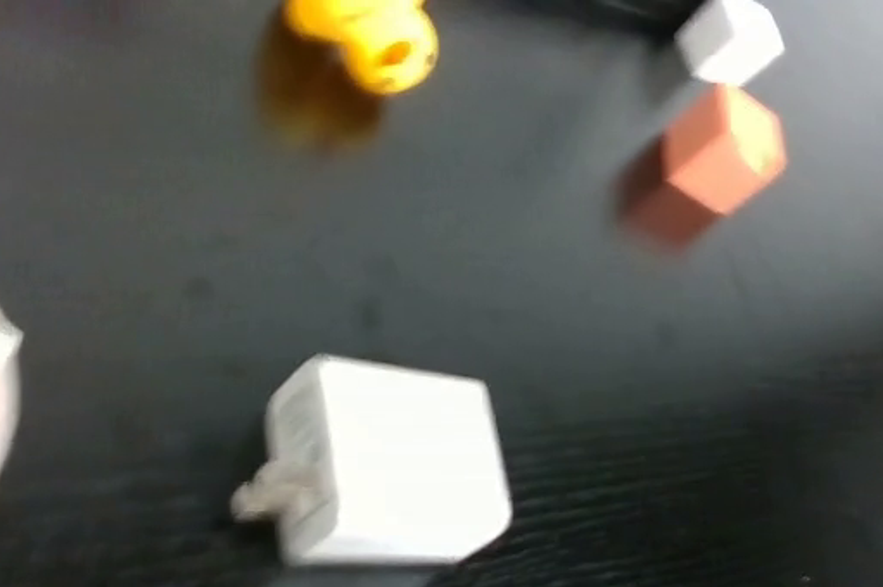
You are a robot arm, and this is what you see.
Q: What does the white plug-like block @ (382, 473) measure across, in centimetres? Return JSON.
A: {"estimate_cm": 6.0}
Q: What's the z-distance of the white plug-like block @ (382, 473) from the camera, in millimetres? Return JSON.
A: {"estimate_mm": 252}
